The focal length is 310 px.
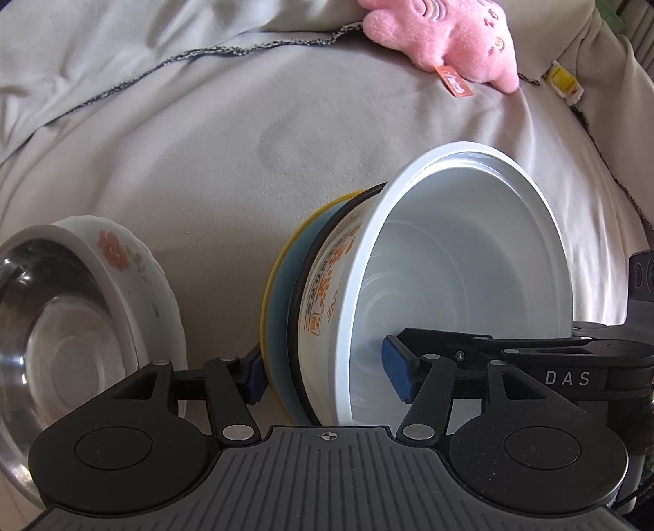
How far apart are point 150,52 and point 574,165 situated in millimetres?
579

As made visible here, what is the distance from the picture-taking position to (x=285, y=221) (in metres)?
0.218

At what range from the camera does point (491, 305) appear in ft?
0.507

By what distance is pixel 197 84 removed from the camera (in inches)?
9.57

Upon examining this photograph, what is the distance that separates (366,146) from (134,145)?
0.204 m

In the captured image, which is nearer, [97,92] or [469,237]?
[469,237]

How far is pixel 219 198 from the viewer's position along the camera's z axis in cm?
21.4

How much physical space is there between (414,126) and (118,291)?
27.7cm

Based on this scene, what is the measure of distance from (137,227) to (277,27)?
11.37 inches

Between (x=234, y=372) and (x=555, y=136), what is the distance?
19.77 inches

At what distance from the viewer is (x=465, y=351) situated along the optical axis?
12.6cm

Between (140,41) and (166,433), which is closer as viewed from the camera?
(166,433)

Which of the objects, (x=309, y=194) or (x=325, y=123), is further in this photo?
(x=325, y=123)

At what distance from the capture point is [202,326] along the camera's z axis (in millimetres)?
188

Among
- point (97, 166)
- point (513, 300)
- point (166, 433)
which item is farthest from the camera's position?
point (97, 166)

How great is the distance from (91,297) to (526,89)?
1.985ft

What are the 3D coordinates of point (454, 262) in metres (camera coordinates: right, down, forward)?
(0.069, -0.004, 0.157)

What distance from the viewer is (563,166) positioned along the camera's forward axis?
1.024 feet

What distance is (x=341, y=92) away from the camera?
0.265 meters

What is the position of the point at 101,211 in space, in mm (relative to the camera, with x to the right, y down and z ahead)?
(-180, -47, 193)

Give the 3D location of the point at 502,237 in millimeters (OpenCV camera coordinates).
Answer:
(92, -18, 142)

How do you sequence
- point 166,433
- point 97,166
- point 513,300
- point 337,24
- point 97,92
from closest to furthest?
point 166,433 → point 513,300 → point 97,166 → point 97,92 → point 337,24

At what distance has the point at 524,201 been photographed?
0.127 meters
